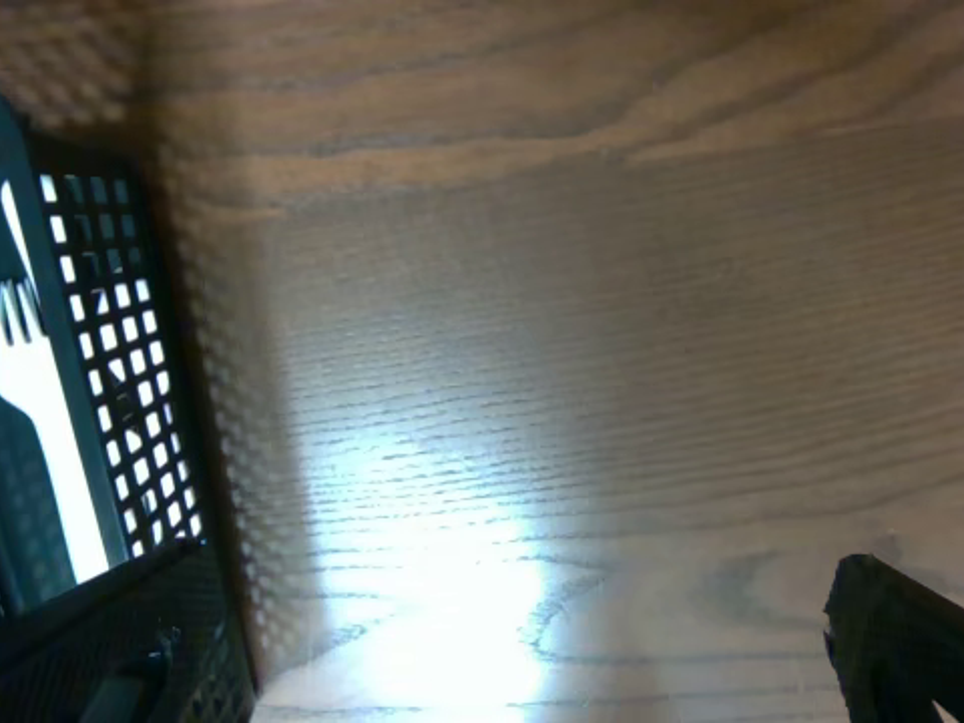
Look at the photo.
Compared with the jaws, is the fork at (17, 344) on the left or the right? I'm going with left.
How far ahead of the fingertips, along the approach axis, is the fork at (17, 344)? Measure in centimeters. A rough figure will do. 17 centimeters or so.
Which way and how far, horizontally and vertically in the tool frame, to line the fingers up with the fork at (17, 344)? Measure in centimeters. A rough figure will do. Move 20 centimeters left and 3 centimeters down.
